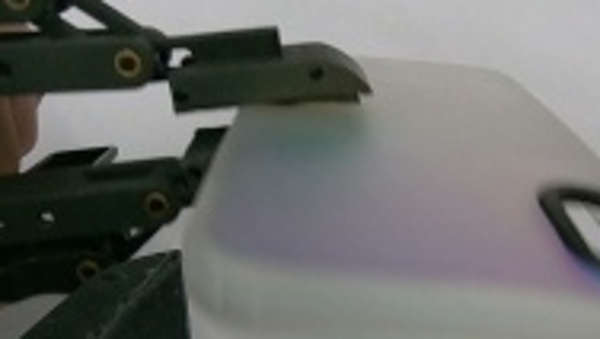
depth check: the spot at pixel column 477, row 30 vs the spot at pixel column 71, row 55, which is farther The spot at pixel column 477, row 30.
Under 20 centimeters from the camera, the spot at pixel column 4, row 183? Yes.
Depth of the spot at pixel column 365, row 1 from the viewer? Approximately 34.5 centimeters.
What's the camera's distance to the spot at pixel column 7, row 1? Approximately 14.4 centimeters.
What distance separates the spot at pixel column 384, row 52 from the camera? Approximately 32.9 centimeters.
What's the depth of the spot at pixel column 534, row 39 in this frame? Approximately 31.7 centimeters.
Checking: how far is the spot at pixel column 4, row 183 from the spot at pixel column 7, row 1? Approximately 4.3 centimeters.
